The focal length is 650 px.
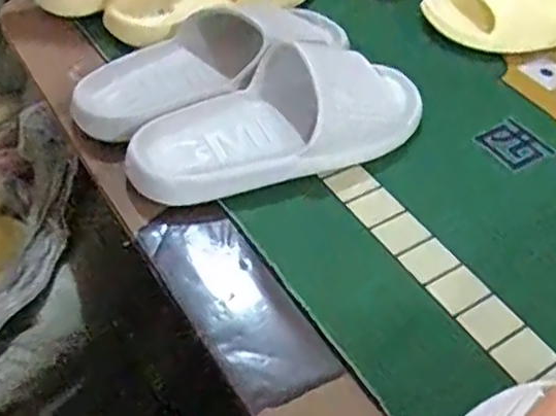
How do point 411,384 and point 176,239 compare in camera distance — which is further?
point 176,239

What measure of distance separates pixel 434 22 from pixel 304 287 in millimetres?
373

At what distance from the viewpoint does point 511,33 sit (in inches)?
26.72

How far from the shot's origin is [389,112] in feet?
1.815

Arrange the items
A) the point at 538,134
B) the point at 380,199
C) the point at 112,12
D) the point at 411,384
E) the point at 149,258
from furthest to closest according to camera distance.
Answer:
the point at 112,12, the point at 538,134, the point at 380,199, the point at 149,258, the point at 411,384

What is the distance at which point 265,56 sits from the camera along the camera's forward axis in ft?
1.837

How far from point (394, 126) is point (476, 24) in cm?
20.9

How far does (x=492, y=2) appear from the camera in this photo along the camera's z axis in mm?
680

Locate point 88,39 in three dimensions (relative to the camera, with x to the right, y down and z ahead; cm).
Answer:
(-19.6, -17.4, 67.6)

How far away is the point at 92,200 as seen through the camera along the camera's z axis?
0.617 m

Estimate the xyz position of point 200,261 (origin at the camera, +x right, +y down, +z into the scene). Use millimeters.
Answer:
(-56, 38, 474)

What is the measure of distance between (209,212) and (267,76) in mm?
139

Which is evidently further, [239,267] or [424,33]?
[424,33]

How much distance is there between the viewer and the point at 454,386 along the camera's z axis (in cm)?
42.3

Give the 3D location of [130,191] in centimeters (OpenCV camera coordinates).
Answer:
(-11.6, -1.3, 51.4)

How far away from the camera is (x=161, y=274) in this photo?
1.532 feet

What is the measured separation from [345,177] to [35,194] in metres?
0.351

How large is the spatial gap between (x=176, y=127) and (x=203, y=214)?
84 mm

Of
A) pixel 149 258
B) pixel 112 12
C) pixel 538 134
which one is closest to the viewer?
pixel 149 258

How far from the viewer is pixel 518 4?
0.671 meters

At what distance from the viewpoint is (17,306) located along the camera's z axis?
55.0 centimetres

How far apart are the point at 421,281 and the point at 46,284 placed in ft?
1.060

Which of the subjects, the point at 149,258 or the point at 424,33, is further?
the point at 424,33
